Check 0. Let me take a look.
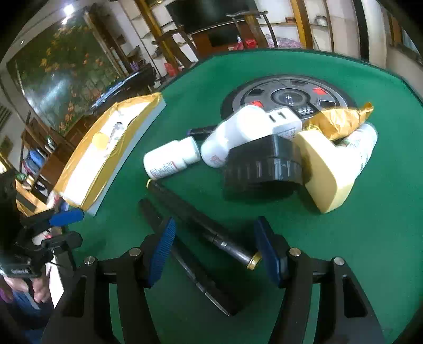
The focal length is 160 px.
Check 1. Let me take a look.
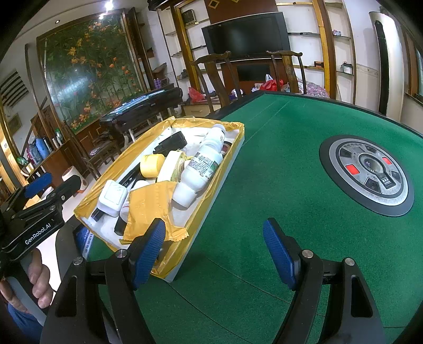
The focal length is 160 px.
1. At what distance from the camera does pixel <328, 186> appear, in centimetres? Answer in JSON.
{"result_cm": 18.1}
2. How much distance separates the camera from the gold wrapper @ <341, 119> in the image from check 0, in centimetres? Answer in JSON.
{"result_cm": 9.0}
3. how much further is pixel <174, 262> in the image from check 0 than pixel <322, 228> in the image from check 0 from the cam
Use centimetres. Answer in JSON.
{"result_cm": 2.5}
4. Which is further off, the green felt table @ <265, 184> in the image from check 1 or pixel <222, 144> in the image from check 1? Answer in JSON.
{"result": "pixel <222, 144> in the image from check 1"}
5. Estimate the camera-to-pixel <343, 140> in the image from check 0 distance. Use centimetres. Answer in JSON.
{"result_cm": 9.5}
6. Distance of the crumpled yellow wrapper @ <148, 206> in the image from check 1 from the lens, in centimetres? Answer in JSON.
{"result_cm": 15.1}
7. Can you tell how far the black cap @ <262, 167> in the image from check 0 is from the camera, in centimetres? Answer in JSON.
{"result_cm": 9.1}
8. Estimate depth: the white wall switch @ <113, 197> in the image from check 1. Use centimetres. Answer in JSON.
{"result_cm": 20.3}
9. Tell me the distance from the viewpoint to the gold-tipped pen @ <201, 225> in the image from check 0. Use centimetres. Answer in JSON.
{"result_cm": 12.7}
